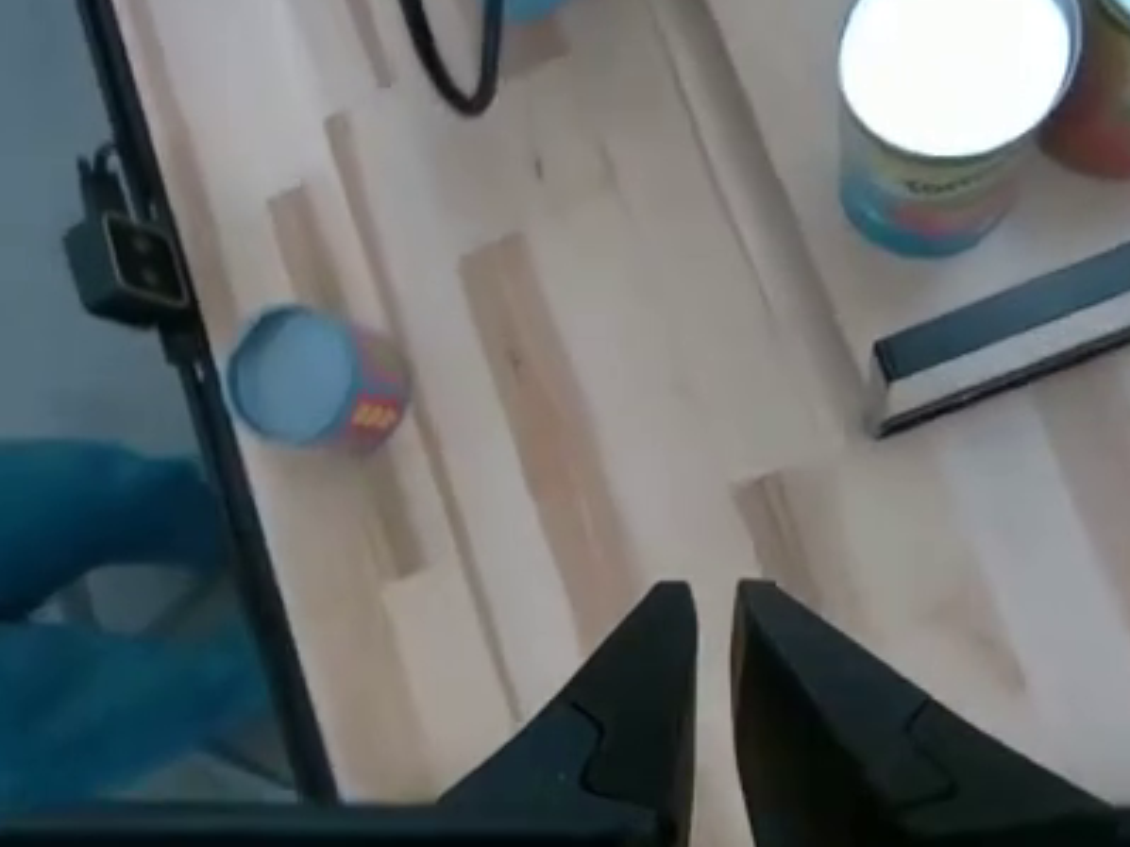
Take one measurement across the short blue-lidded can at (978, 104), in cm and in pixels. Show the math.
Real span ≈ 5.8 cm
Opposite edges: (845, 104), (1054, 104)
Span in the image = 1054 − 845 = 209 px
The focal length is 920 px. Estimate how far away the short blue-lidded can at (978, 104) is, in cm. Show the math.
Depth = focal length × real span / span in the image = 920 × 5.8 / 209 = 25.5 cm
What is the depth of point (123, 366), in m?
1.51
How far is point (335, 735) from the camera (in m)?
0.45
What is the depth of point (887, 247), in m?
0.35
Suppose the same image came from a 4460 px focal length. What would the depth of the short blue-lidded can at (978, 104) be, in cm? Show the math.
Depth = focal length × real span / span in the image = 4460 × 5.8 / 209 = 123.8 cm
